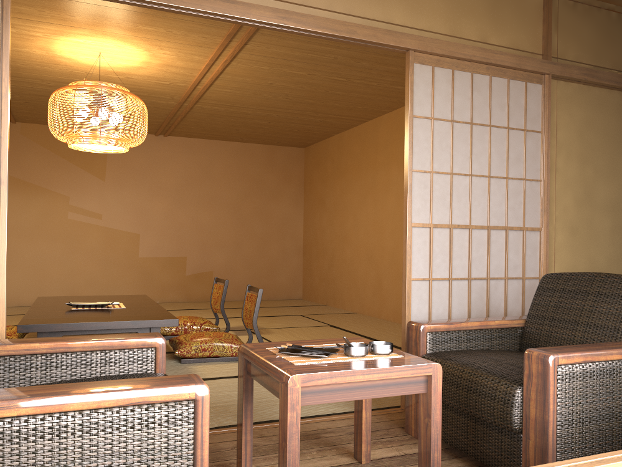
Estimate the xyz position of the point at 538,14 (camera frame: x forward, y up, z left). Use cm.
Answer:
(342, 134, -140)

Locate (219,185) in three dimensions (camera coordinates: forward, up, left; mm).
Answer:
(8609, 744, 1424)

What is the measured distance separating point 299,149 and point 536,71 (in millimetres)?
6042

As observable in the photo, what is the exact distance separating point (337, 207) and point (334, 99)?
2145 mm

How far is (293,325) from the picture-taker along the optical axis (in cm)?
605

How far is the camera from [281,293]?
8.97m

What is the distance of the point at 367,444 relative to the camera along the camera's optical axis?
7.26ft

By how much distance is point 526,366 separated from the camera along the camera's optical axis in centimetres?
191

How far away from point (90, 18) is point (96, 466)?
12.0 feet

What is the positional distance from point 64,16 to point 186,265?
4.83 metres

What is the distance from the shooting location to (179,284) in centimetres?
834

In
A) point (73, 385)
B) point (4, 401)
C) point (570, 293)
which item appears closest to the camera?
point (4, 401)

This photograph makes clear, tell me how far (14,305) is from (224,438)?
6174mm

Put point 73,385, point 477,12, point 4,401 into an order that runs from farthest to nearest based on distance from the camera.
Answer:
point 477,12 → point 73,385 → point 4,401

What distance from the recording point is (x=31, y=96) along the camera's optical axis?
245 inches

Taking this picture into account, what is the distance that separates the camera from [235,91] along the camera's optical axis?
5.87 metres

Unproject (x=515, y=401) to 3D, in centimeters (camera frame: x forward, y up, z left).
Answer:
(192, -59, -72)

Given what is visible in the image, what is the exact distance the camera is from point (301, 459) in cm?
225

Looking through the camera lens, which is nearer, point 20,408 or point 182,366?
point 20,408

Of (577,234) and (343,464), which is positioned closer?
(343,464)

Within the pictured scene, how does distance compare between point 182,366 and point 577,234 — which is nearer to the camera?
point 577,234

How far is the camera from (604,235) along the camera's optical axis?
3623 mm

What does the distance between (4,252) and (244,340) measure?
3.07 metres
